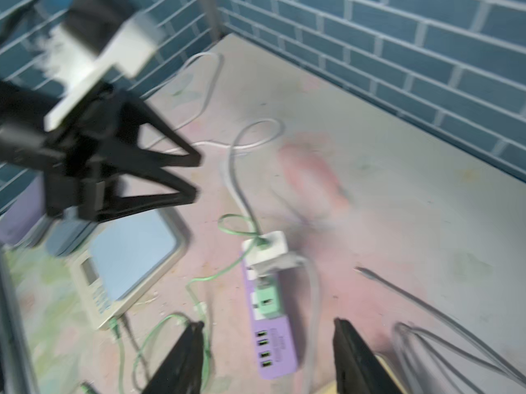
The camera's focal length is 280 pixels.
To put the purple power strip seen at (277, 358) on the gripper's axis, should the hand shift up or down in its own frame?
down

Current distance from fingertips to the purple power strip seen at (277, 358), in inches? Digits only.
11.5

